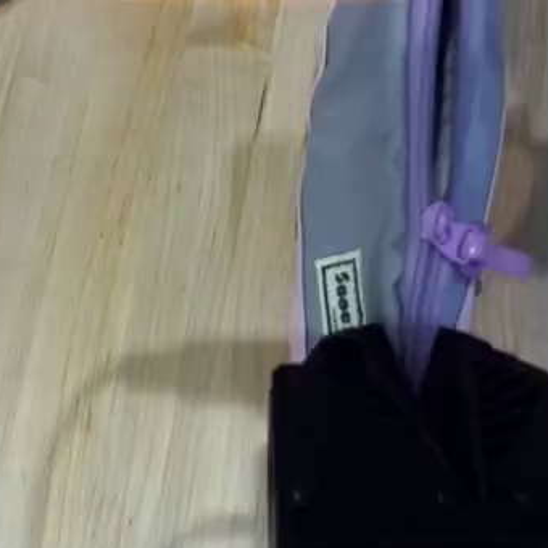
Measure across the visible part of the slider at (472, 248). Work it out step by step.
Actual size ≈ 1.5 cm
Opposite edges: (458, 271), (485, 229)
Size in the image = √((485 − 458)² + (271 − 229)²) = 50 px
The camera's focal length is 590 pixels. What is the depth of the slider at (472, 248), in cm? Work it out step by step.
Depth = focal length × actual size / size in the image = 590 × 1.5 / 50 = 17.7 cm
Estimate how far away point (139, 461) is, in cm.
27.2
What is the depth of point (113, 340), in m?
0.284
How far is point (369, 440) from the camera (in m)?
0.139
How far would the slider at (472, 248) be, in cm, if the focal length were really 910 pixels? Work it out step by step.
Depth = focal length × actual size / size in the image = 910 × 1.5 / 50 = 27.3 cm
